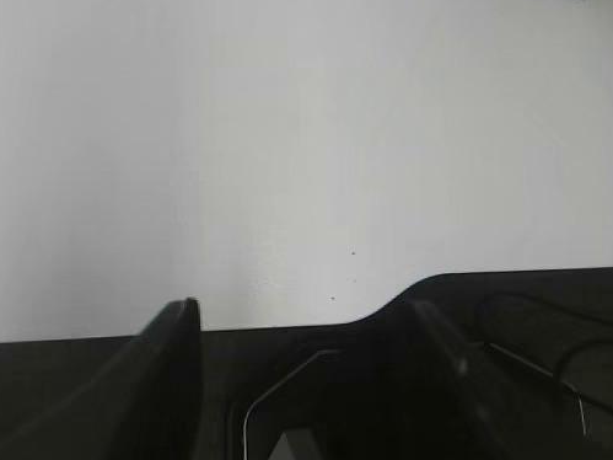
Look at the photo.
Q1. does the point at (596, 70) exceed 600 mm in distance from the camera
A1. No

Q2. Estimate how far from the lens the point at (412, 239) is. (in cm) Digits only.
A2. 33.7

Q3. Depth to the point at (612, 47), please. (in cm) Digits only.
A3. 36.6

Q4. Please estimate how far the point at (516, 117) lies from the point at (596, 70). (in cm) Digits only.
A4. 5.9

